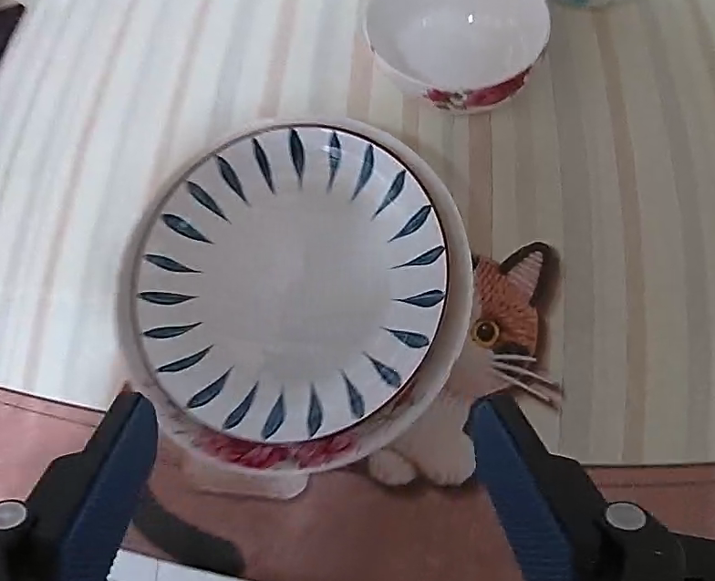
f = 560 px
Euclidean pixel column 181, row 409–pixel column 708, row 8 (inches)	18.5
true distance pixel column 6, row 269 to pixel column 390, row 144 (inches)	12.6
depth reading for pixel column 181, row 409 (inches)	11.4
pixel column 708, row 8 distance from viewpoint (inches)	13.3
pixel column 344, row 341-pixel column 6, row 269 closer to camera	pixel column 344, row 341
